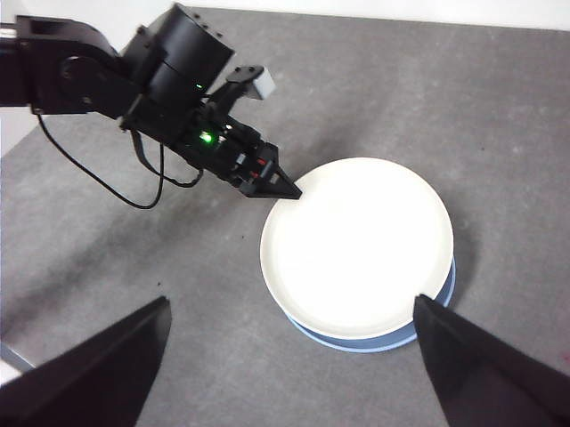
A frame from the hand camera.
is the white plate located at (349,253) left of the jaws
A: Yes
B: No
B
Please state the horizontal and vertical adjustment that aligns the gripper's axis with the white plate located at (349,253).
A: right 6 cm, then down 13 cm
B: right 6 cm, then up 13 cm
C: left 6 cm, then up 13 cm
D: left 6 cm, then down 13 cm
A
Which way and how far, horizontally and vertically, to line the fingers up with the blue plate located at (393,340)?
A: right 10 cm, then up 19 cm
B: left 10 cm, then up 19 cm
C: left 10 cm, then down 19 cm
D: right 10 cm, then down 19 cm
D
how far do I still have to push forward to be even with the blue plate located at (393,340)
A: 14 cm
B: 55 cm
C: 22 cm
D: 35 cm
C
